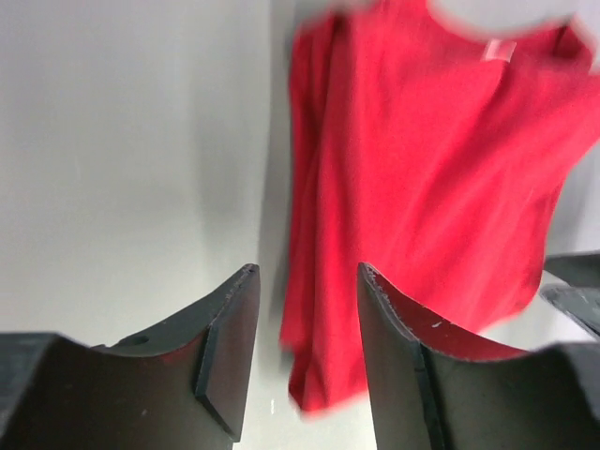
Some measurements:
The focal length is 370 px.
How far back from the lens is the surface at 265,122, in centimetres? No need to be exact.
18 centimetres, roughly.

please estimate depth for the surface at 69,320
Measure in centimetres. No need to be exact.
Approximately 16 centimetres.

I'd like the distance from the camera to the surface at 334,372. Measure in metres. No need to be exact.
Around 0.19 metres.

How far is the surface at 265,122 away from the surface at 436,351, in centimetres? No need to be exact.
Somewhere around 15 centimetres.

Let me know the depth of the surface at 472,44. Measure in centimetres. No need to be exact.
Depth: 22 centimetres.

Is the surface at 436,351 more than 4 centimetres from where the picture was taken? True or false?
True

